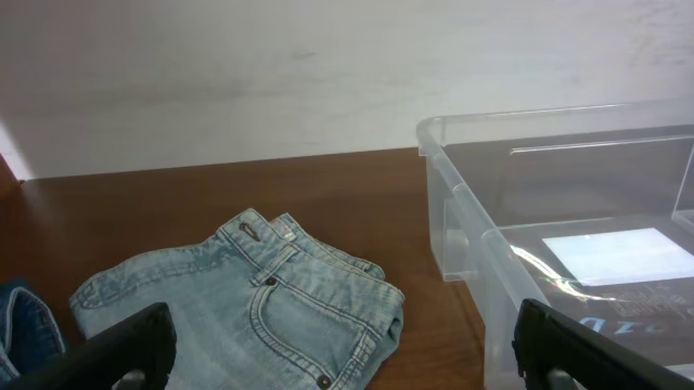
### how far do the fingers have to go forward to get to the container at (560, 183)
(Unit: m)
0.274

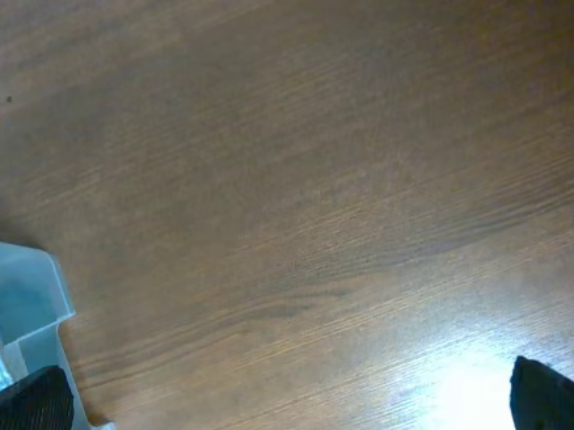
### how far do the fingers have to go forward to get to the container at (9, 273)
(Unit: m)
0.194

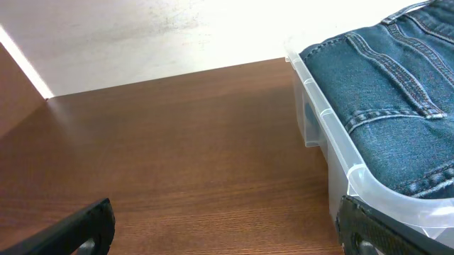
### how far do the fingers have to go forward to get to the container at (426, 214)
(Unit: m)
0.007

